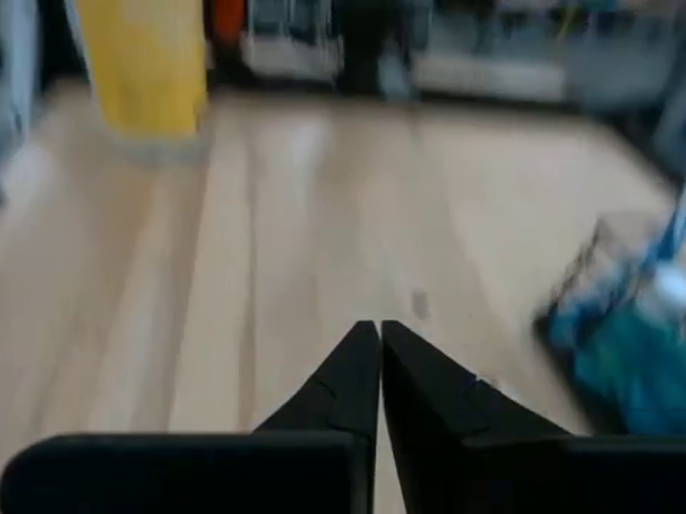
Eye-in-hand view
depth check: the spot at pixel (93, 69) vs the spot at pixel (393, 77), which is farther
the spot at pixel (393, 77)
depth check: the spot at pixel (89, 196) vs the spot at pixel (246, 166), which is farther
the spot at pixel (246, 166)
depth check: the spot at pixel (330, 150) vs the spot at pixel (472, 243), which is farther
the spot at pixel (330, 150)
What is the depth value of the spot at pixel (199, 79)?
approx. 439 millimeters
What is the direct line distance between the spot at pixel (93, 69) and the spot at pixel (89, 196)?
approx. 112 millimeters
Using depth, how far is the spot at pixel (393, 77) from the spot at pixel (246, 166)?
approx. 276 millimeters
